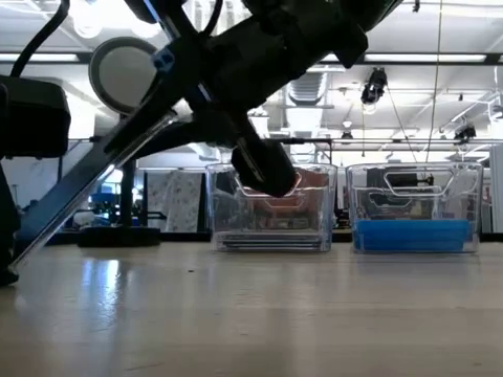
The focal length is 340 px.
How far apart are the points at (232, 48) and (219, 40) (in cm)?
0.9
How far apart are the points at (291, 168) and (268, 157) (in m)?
0.025
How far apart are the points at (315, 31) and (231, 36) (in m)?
0.070
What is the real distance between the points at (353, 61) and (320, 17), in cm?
5.4
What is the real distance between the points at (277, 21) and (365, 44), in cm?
7.9
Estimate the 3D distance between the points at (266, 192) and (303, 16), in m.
0.135
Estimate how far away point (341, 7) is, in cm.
26.8
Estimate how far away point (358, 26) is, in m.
0.280
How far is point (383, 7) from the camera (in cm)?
29.8
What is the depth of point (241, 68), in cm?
23.0
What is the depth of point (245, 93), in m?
0.241
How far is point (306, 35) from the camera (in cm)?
25.4
